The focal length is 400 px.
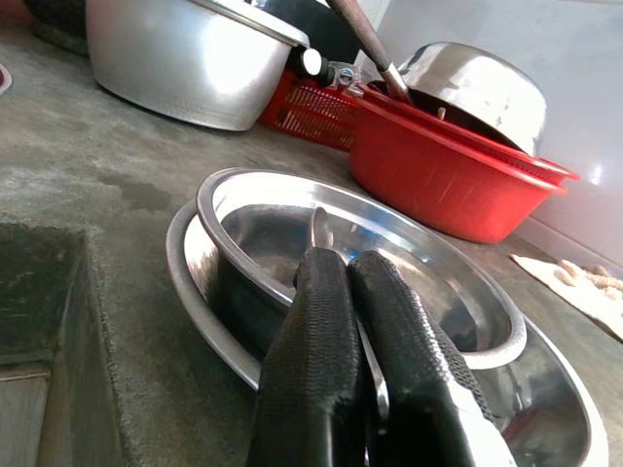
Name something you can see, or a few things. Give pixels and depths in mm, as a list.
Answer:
- spoon handle [319, 226]: 183 mm

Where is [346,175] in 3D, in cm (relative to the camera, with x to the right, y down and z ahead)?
(4.2, -6.8, 50.1)

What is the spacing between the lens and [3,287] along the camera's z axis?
6.91 inches

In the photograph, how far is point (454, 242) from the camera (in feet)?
1.379

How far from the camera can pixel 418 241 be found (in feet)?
0.747

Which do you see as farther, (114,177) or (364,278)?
(114,177)

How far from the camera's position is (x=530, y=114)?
41.4 centimetres

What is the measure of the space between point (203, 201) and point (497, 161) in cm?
31.6

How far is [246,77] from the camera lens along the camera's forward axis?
1.306ft

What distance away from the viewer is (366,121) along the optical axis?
444mm

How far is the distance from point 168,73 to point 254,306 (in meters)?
0.313

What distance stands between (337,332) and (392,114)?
375 mm

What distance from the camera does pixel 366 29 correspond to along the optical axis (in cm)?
31.2

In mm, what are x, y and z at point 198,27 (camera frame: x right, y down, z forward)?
(-101, -178, 346)

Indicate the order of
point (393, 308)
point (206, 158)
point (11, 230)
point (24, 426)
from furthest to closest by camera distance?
point (206, 158), point (24, 426), point (11, 230), point (393, 308)

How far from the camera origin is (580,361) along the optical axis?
10.95 inches

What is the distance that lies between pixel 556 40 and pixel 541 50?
0.068ft

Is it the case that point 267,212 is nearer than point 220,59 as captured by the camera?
Yes
